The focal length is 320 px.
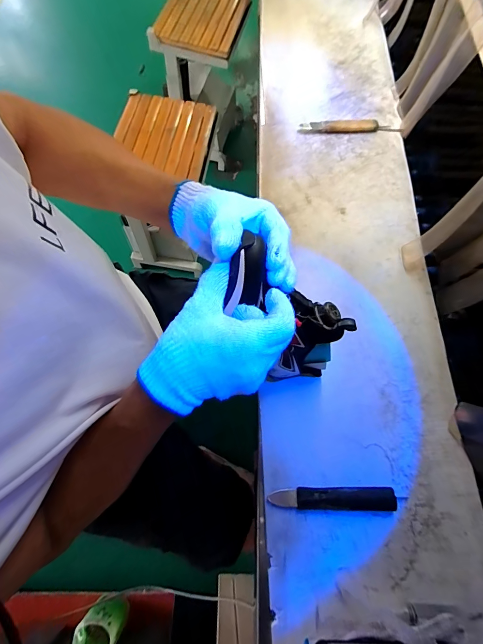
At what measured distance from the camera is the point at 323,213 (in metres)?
0.604

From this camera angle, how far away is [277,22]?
2.650 ft

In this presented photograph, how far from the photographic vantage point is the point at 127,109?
3.337ft

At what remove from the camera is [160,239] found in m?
1.194

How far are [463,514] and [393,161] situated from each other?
2.040ft

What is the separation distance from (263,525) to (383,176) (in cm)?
64.8

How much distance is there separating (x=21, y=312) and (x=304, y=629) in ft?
1.537

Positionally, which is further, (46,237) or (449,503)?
(449,503)

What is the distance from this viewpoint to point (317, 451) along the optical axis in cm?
46.2

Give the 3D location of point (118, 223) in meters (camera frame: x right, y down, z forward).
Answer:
(-0.432, -0.344, 1.134)

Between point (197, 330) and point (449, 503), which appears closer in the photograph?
point (197, 330)

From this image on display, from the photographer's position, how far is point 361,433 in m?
0.471

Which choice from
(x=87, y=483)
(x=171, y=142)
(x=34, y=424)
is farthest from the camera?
(x=171, y=142)

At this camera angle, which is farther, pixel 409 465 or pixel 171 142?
pixel 171 142

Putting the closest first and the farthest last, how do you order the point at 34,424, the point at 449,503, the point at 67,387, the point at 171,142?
the point at 34,424 < the point at 67,387 < the point at 449,503 < the point at 171,142

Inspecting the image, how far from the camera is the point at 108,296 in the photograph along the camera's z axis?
33.1cm

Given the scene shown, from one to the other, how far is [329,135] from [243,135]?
3.875 ft

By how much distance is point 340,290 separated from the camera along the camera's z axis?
0.550 m

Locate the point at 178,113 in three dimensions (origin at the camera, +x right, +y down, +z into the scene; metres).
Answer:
(-0.198, -0.654, 1.016)

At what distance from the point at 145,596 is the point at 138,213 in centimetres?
106.4

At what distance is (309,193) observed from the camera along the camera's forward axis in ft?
2.037

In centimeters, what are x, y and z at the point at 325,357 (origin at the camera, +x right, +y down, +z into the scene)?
(12.0, 5.0, 46.1)

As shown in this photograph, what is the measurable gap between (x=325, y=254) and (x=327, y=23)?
689mm
